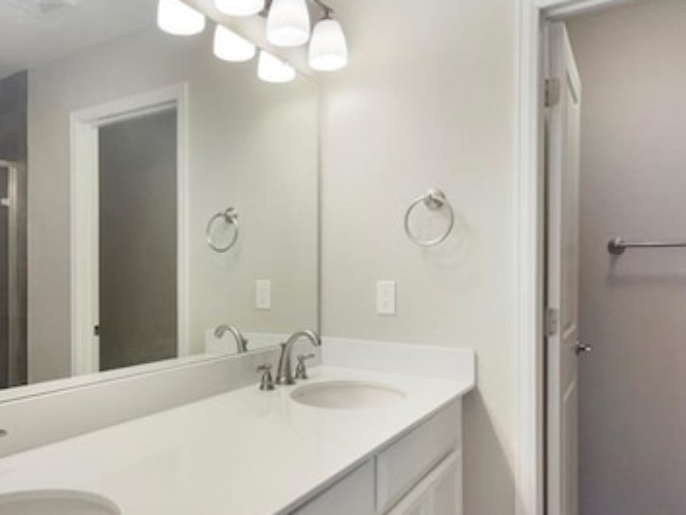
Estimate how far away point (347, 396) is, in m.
1.748
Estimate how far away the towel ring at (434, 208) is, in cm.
173.0
